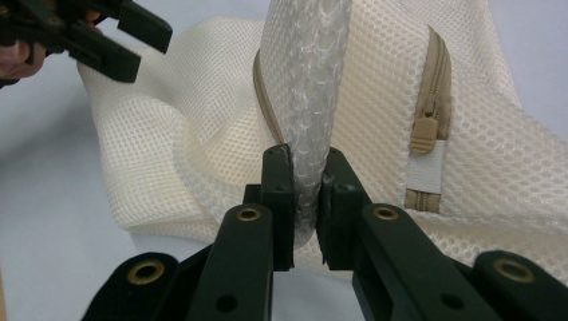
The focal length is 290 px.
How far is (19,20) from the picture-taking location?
0.526 ft

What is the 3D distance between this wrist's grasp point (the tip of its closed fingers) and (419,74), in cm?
8.0

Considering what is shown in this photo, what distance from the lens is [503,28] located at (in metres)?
0.223

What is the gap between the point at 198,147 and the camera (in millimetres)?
218

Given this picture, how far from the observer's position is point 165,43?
8.95 inches

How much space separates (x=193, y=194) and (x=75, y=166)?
0.168 metres

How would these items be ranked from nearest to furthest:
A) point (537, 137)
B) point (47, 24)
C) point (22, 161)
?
1. point (537, 137)
2. point (47, 24)
3. point (22, 161)

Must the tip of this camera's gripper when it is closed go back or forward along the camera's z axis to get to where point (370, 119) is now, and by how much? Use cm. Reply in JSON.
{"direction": "forward", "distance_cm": 4.5}

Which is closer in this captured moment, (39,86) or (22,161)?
(22,161)

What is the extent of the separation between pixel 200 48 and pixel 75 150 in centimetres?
16.5

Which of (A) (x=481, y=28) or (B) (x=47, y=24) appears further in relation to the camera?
(A) (x=481, y=28)

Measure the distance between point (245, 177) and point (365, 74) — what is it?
0.333 feet

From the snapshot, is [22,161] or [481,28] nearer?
[481,28]

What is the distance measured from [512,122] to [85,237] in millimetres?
297

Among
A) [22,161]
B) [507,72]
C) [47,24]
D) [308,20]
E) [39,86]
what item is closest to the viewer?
[308,20]

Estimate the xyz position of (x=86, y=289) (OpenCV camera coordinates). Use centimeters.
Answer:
(-14.4, 9.4, 21.1)

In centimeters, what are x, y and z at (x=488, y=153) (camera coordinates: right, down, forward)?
(9.3, -0.4, 13.1)

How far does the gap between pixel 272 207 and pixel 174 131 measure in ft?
0.526

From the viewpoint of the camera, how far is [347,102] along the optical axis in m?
0.165

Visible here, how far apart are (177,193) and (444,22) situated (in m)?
0.245

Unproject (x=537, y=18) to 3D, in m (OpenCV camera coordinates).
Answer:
(0.193, -0.109, 0.219)

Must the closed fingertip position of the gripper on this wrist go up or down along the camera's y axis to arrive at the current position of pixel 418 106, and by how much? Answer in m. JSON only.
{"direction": "up", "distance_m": 0.035}

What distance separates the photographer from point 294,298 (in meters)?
0.170

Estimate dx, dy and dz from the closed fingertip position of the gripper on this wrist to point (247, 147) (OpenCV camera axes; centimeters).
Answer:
(-3.5, -1.8, 9.6)

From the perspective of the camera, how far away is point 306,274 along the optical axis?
0.175 metres

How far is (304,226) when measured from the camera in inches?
3.95

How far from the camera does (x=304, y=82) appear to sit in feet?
0.258
